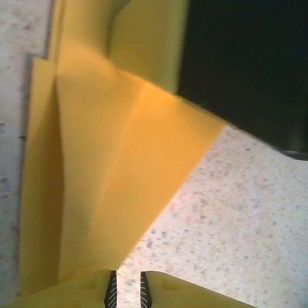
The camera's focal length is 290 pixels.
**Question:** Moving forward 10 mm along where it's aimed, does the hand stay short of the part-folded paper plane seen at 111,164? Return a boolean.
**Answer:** True

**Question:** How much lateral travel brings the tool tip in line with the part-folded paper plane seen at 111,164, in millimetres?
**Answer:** Left 7 mm

